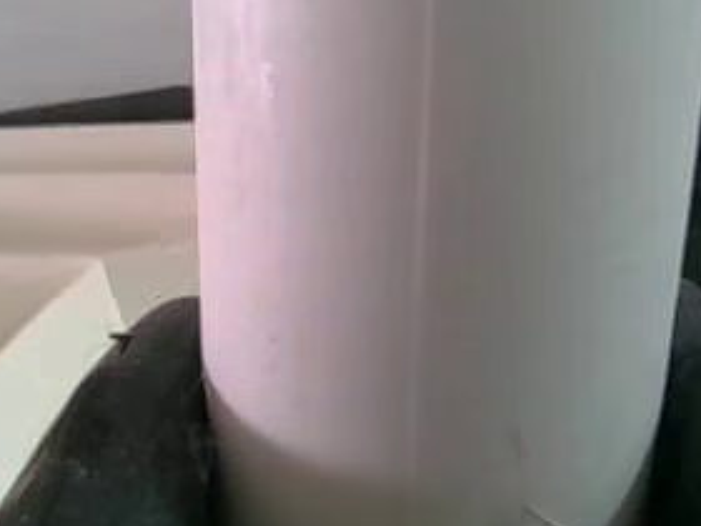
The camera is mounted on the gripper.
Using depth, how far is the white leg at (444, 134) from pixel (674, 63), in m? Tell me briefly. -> Measured in 3D, the distance from the white leg at (444, 134) to pixel (674, 63) is 0.015 meters.
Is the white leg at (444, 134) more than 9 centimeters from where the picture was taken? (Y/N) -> N
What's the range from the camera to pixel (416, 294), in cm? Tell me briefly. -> Pixel (416, 294) has a depth from the camera of 6.3 centimeters.
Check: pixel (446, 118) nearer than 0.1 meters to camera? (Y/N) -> Y
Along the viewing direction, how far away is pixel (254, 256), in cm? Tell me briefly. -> From where the picture was taken, pixel (254, 256) is about 6.6 centimeters away.
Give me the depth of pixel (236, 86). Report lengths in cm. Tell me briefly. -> The z-distance from the camera to pixel (236, 86) is 6.5 centimeters.
